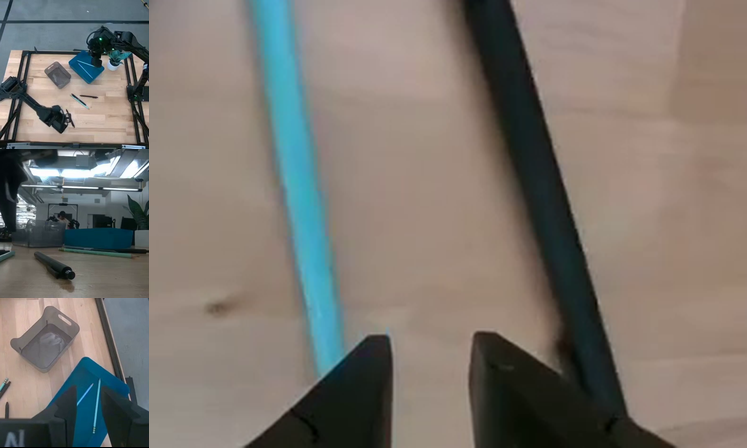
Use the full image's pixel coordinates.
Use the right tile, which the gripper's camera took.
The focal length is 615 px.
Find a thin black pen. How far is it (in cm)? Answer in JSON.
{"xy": [530, 150], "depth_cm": 14.1}
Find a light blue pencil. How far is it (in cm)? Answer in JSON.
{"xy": [286, 121], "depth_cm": 12.3}
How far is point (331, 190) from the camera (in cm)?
13.4
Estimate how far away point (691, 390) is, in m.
0.190
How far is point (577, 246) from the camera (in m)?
0.152
